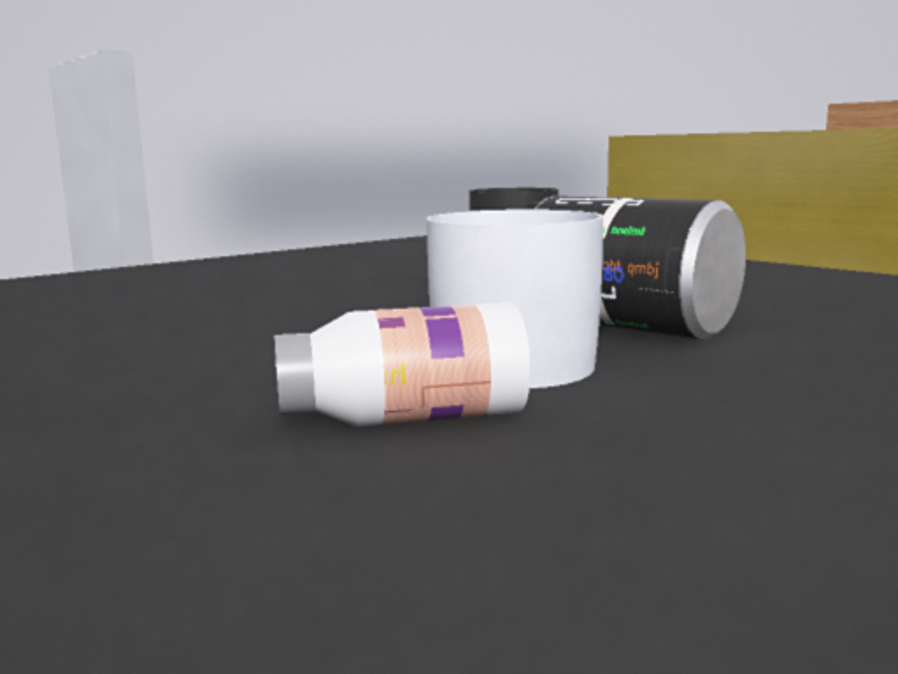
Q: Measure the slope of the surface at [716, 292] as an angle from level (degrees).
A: 90 degrees
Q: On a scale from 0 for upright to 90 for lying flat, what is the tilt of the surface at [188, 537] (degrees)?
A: 90 degrees
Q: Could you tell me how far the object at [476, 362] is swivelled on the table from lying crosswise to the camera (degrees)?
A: 12 degrees
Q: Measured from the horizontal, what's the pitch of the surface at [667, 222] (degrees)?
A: 42 degrees
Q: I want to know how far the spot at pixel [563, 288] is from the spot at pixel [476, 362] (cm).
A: 7.2 centimetres
